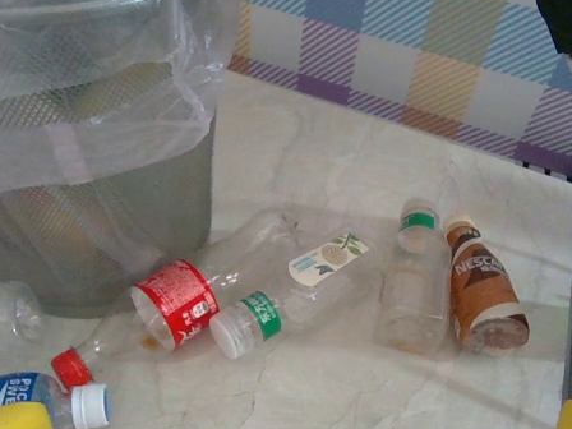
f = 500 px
Query: Seen from the wrist camera, is moving the brown bottle at [483, 300] toward the red-labelled bottle at [181, 304] a move to the right or to the left?
[A] left [B] right
Result: A
Query: Is the brown bottle at [483, 300] too wide to fit between gripper fingers that open to 70 millimetres?
[A] No [B] Yes
Result: A
